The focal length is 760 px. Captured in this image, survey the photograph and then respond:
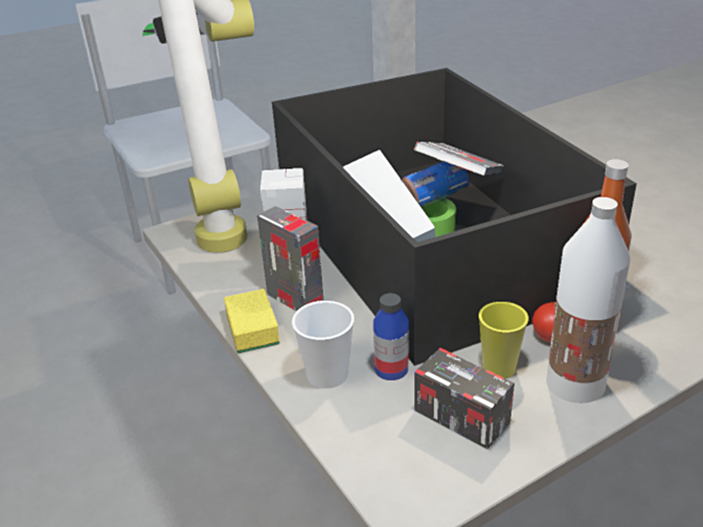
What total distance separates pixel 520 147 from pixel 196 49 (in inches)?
24.43

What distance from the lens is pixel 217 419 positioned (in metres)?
2.067

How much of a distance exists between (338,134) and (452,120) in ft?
0.848

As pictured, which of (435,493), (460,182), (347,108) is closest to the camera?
(435,493)

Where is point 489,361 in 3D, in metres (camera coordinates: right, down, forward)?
(0.206, 0.147, 1.134)

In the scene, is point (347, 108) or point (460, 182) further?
point (347, 108)

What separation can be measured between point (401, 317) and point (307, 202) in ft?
1.466

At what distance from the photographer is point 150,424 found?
2.067m

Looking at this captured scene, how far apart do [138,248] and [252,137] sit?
66.5 centimetres

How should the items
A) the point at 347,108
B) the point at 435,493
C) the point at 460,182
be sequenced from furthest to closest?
the point at 347,108 > the point at 460,182 > the point at 435,493

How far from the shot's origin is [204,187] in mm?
1415

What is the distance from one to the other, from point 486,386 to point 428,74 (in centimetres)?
82.5

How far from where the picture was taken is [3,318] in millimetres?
2486

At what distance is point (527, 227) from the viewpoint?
3.719 feet

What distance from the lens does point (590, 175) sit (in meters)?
1.272

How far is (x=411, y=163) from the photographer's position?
172.3cm

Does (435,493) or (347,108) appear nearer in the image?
(435,493)

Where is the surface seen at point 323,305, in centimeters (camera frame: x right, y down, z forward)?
(-4.1, 6.4, 115.5)

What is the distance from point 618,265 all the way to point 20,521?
1.531m

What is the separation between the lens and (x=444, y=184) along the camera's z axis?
1456 millimetres

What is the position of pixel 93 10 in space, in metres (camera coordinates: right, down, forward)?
(-0.789, -0.775, 2.390)

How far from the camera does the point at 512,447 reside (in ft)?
3.403
